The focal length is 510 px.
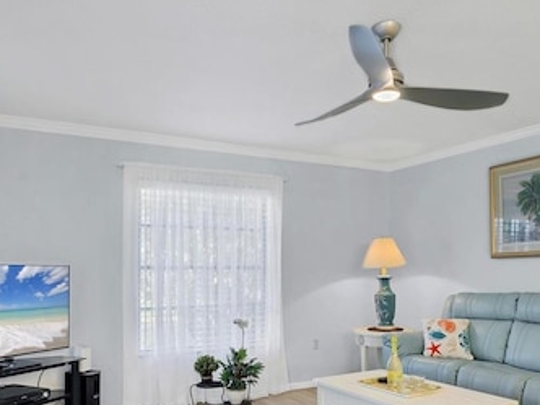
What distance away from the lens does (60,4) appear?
2441mm

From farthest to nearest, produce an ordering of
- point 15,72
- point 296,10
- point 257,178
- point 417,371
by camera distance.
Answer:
point 257,178, point 417,371, point 15,72, point 296,10

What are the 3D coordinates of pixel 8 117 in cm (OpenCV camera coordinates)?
(-205, -65, 411)

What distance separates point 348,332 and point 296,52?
11.6 feet

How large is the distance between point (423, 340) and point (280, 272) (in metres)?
1.52

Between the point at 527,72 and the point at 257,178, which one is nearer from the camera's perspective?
the point at 527,72

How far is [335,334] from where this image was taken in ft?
18.0

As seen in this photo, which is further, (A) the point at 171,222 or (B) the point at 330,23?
(A) the point at 171,222

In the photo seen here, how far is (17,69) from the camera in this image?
318 cm

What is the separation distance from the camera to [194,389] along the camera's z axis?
180 inches

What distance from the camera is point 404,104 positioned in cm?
397

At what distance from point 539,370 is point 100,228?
370cm

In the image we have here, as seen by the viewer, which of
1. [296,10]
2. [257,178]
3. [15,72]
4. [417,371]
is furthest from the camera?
[257,178]

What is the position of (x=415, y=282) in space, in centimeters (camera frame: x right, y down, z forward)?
(160, 89, 557)

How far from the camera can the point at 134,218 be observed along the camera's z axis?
4457 mm

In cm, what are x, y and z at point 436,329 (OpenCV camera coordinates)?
(144, 110, 434)

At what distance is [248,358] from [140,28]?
3278 millimetres

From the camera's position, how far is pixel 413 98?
2727 millimetres

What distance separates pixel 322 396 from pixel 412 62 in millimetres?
2159

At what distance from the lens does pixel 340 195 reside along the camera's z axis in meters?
5.73

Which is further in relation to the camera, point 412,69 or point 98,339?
point 98,339

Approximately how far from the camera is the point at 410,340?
435 centimetres

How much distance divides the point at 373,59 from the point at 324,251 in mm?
3384
